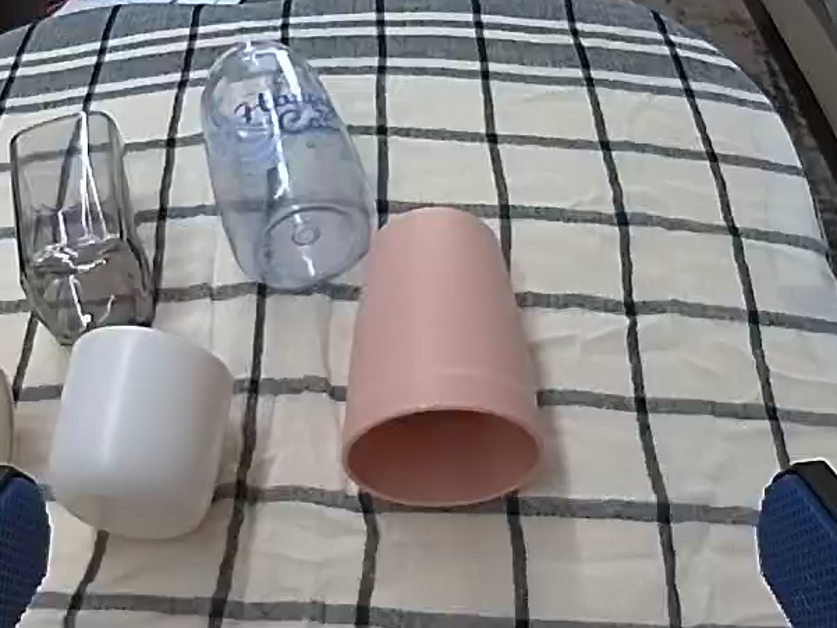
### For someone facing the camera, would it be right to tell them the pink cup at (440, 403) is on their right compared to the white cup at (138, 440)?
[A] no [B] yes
A

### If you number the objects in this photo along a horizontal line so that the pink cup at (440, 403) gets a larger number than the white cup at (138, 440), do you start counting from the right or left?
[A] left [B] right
A

